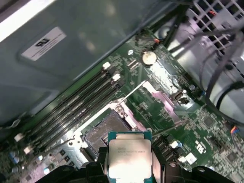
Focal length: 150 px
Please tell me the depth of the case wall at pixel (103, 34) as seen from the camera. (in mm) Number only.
155
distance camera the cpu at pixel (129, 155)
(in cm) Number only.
15.0
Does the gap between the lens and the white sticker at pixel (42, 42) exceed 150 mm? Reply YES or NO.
NO
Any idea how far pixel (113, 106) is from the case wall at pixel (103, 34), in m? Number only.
0.096
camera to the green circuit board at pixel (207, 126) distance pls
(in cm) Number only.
21.2
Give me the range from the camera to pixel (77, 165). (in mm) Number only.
207
